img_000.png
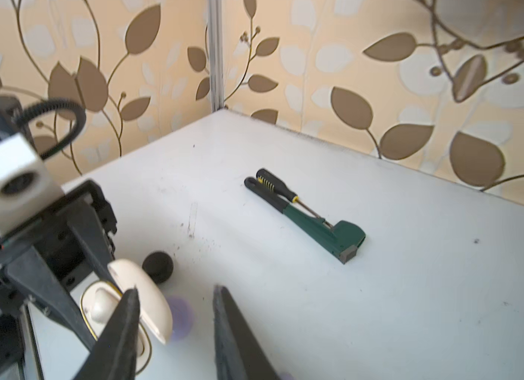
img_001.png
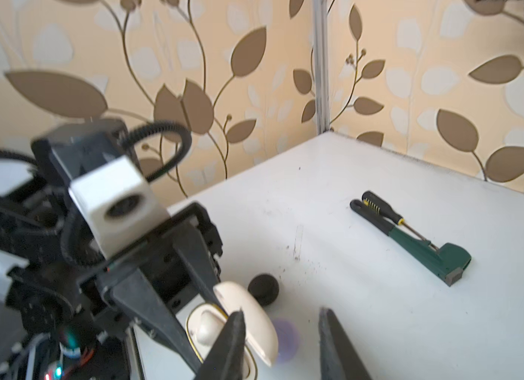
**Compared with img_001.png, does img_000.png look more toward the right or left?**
right

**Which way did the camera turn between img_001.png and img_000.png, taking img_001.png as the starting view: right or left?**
right

